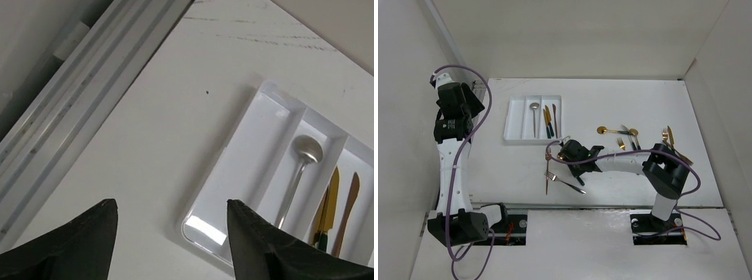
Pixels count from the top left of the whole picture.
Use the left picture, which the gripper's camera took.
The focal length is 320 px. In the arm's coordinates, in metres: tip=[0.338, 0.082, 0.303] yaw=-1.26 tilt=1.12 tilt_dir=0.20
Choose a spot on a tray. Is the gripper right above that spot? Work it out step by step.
Tray: pixel (244, 160)
Spot straight below the gripper: (129, 230)
Error right in the image ≈ 0.165 m
Error up in the image ≈ 0.102 m
Image right, in the arm's axes = (cos(yaw), sin(yaw)) = (cos(-1.26), sin(-1.26)) = (0.306, -0.952)
Image up, in the arm's axes = (-sin(yaw), cos(yaw)) = (0.952, 0.306)
Move = error right × image right + error up × image up = 0.165 × (0.306, -0.952) + 0.102 × (0.952, 0.306) = (0.148, -0.126) m
Goal = tip + move = (0.338, 0.082) + (0.148, -0.126) = (0.486, -0.044) m
Distance to move = √(0.148² + (-0.126)²) = 0.194 m
Lined up (within 0.02 m)? 0.194 ≥ 0.02, so no
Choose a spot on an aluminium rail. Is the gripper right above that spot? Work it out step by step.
Aluminium rail: pixel (42, 134)
Spot straight below the gripper: (129, 230)
Error right in the image ≈ -0.124 m
Error up in the image ≈ 0.130 m
Image right, in the arm's axes = (cos(yaw), sin(yaw)) = (cos(-1.26), sin(-1.26)) = (0.306, -0.952)
Image up, in the arm's axes = (-sin(yaw), cos(yaw)) = (0.952, 0.306)
Move = error right × image right + error up × image up = -0.124 × (0.306, -0.952) + 0.130 × (0.952, 0.306) = (0.086, 0.158) m
Goal = tip + move = (0.338, 0.082) + (0.086, 0.158) = (0.424, 0.240) m
Distance to move = √(0.086² + 0.158²) = 0.180 m
Lined up (within 0.02 m)? 0.180 ≥ 0.02, so no
